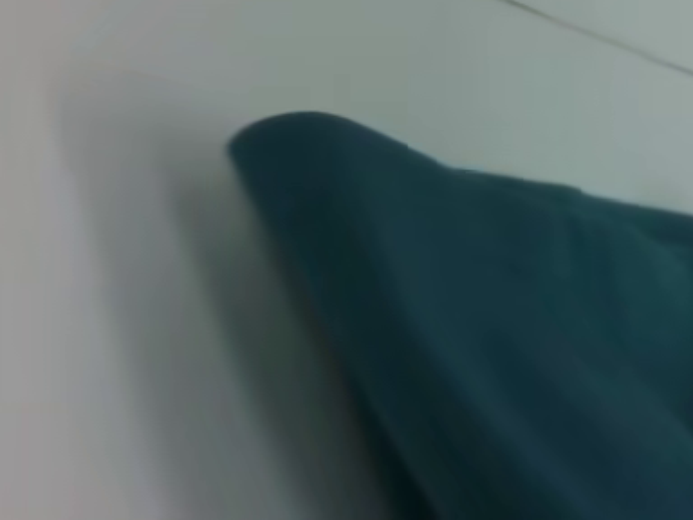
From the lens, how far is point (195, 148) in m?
0.251

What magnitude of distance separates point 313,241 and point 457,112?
8.8 cm

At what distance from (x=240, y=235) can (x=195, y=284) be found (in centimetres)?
1.9

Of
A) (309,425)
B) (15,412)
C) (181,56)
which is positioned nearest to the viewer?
(15,412)

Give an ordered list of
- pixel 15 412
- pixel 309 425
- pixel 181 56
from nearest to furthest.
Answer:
pixel 15 412 → pixel 309 425 → pixel 181 56

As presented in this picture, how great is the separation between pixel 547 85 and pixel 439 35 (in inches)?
1.67

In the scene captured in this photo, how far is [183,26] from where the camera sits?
0.269m

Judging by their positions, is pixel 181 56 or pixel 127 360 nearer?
pixel 127 360

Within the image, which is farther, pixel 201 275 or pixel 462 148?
pixel 462 148

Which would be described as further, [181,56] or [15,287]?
[181,56]

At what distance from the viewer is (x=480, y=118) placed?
31.8 centimetres

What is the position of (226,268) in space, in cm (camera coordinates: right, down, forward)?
(-2.6, 0.2, 23.8)

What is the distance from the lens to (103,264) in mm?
221

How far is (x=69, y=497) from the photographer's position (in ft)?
0.635

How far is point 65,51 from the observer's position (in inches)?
9.60

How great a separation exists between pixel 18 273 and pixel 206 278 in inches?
1.54

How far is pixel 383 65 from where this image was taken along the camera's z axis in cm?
30.5

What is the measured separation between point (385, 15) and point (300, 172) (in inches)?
3.46

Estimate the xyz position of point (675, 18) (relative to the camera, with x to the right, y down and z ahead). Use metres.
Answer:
(0.127, -0.093, 0.423)

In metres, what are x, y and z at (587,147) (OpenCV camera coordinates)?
(0.075, -0.035, 0.342)

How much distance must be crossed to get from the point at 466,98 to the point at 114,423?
158mm

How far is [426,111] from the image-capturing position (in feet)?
1.003

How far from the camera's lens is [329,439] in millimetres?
230
